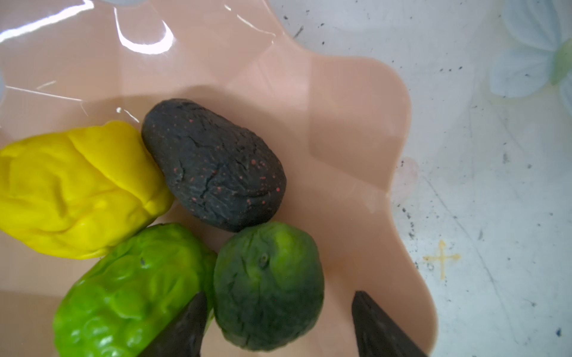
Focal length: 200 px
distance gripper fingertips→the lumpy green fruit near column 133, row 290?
around 6.2 cm
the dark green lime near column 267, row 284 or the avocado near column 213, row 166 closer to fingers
the dark green lime
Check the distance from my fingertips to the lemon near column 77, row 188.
around 10.1 cm
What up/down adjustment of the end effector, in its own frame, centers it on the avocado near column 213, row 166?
up by 5.3 cm
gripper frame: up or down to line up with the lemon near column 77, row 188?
up
